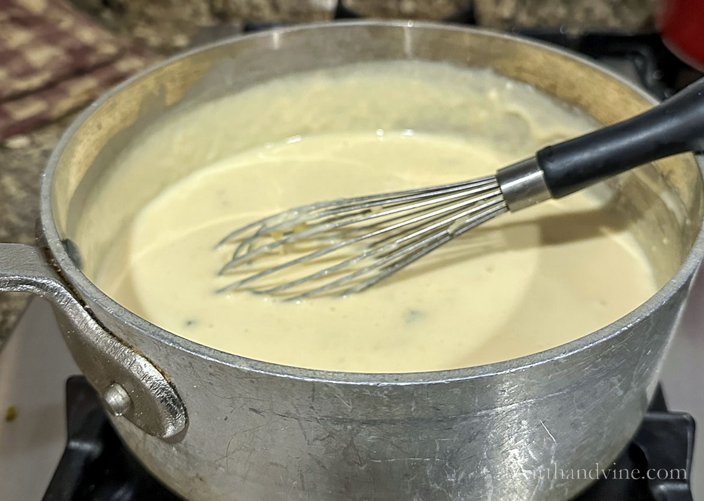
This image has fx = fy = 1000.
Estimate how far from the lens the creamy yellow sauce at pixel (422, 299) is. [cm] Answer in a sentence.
In camera coordinates, the creamy yellow sauce at pixel (422, 299) has a depth of 34.1 cm.
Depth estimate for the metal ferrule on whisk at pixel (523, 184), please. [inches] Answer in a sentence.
The z-distance from the camera to the metal ferrule on whisk at pixel (523, 184) is 12.2 in.
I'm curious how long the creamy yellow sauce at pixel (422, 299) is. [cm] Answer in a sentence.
The span of the creamy yellow sauce at pixel (422, 299) along its longest direction is 18.8 cm.
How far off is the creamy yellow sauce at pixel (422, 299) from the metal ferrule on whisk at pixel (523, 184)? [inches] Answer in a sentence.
As the crow flies, the metal ferrule on whisk at pixel (523, 184) to the creamy yellow sauce at pixel (422, 299) is 2.2 in.
